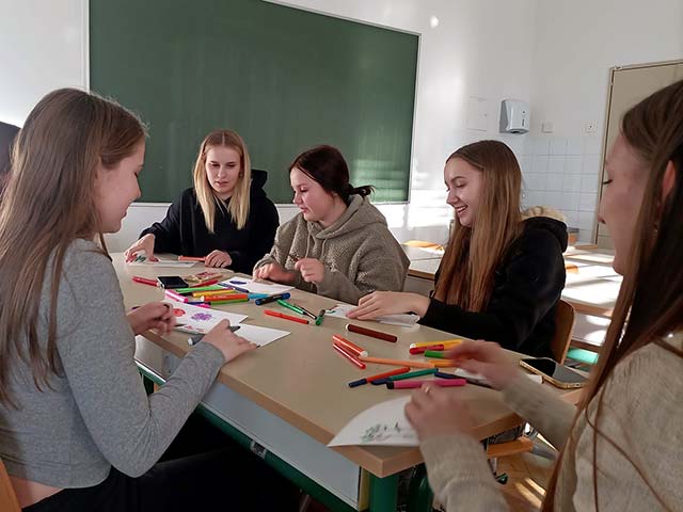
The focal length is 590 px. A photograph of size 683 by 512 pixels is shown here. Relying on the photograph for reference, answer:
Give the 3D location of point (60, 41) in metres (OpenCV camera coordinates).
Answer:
(-1.50, -1.15, 3.16)

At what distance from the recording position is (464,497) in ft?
2.29

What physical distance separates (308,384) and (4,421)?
0.47 metres

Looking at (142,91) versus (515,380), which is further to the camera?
(142,91)

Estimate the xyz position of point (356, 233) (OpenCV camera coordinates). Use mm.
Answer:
(54, -80, 2062)

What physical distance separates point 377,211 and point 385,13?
9.64ft

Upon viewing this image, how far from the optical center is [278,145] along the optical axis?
4098 mm

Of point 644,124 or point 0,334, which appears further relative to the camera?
point 0,334

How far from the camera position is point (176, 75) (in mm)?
3568

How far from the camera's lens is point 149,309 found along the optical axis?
128 cm

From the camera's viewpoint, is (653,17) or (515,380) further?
(653,17)

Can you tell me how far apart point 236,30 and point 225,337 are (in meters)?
3.13

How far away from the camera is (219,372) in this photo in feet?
3.45

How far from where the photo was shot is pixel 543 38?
17.9 ft

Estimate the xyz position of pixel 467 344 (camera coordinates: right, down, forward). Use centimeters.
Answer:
(24, 17, 112)

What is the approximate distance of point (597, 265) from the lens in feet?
10.5

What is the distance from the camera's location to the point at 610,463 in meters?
0.58

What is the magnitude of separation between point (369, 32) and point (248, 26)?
1.05 meters

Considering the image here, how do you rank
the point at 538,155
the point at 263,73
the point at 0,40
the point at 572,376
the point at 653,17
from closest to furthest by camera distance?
the point at 572,376
the point at 0,40
the point at 263,73
the point at 653,17
the point at 538,155

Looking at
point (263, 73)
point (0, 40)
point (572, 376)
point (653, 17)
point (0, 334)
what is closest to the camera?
point (0, 334)

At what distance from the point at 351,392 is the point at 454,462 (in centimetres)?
26

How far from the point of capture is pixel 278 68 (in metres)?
4.00

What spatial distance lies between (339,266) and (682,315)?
149cm
